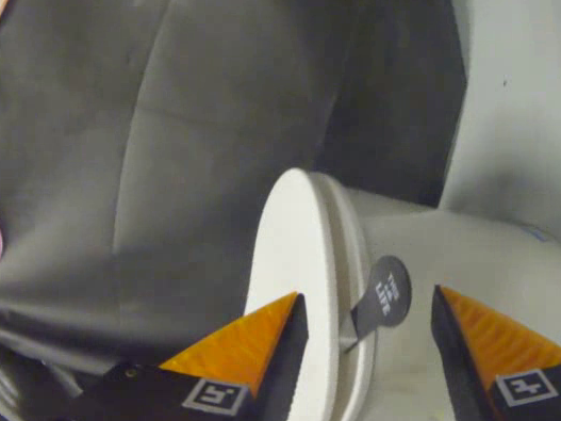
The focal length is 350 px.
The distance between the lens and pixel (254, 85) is 0.602 m.
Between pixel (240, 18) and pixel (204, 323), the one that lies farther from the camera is pixel (204, 323).
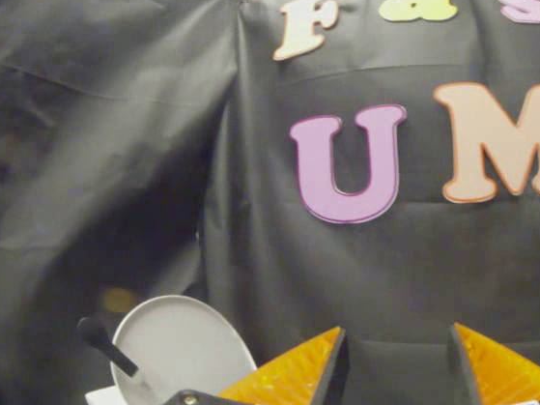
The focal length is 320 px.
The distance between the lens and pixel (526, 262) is 0.475 m.
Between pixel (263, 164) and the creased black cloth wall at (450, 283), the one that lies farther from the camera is pixel (263, 164).
